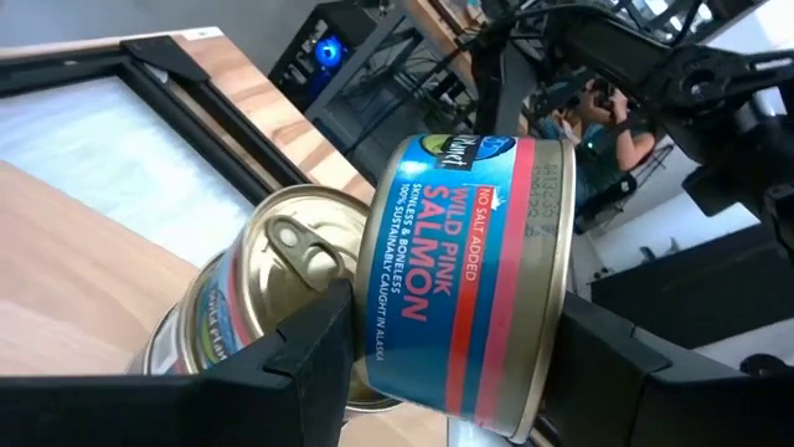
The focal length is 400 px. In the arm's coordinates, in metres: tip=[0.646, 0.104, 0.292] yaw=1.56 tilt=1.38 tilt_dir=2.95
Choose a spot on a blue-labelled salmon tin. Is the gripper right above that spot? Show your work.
Blue-labelled salmon tin: at (465, 266)
Going straight down, the gripper lands at: (437, 297)
Error right in the image ≈ -0.013 m, ignoring height (the point only appears right of the landing spot because of the viewpoint)
Error up in the image ≈ -0.015 m, ignoring height (the point only appears above the landing spot because of the viewpoint)
Image right, in the arm's axes = (cos(yaw), sin(yaw)) = (cos(1.56), sin(1.56)) = (0.011, 1.000)
Image up, in the arm's axes = (-sin(yaw), cos(yaw)) = (-1.000, 0.011)
Move = error right × image right + error up × image up = -0.013 × (0.011, 1.000) + (-0.015) × (-1.000, 0.011) = (0.015, -0.013) m
New position = tip + move = (0.646, 0.104) + (0.015, -0.013) = (0.661, 0.091) m
Length of the move = √(0.015² + (-0.013)²) = 0.01985 m
Lined up (within 0.02 m)? 0.01985 < 0.02, so yes
